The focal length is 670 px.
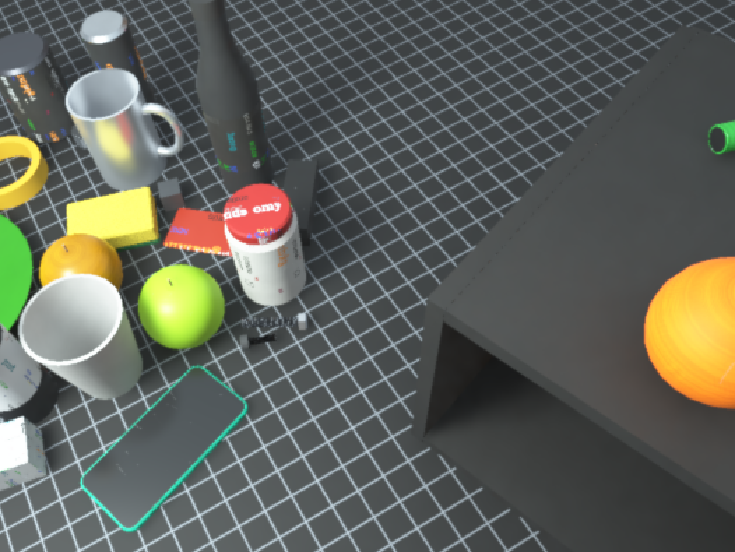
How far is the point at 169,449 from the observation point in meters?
0.583

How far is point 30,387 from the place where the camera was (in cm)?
57.2

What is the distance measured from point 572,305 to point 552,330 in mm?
21

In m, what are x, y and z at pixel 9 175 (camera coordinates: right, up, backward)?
(-0.436, 0.123, -0.785)

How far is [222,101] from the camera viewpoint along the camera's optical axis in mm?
643

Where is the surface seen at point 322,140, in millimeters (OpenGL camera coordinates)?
(-55, 160, -803)

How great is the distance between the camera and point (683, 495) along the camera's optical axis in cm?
55.6

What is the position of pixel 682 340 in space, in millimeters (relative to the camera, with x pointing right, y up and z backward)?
(149, -31, -334)

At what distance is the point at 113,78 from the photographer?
2.392 feet

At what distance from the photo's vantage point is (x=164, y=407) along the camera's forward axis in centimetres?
60.6

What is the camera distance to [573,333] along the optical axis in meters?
0.395

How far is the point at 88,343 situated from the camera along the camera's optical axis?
2.084 feet

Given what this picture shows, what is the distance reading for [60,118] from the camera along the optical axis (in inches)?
31.13
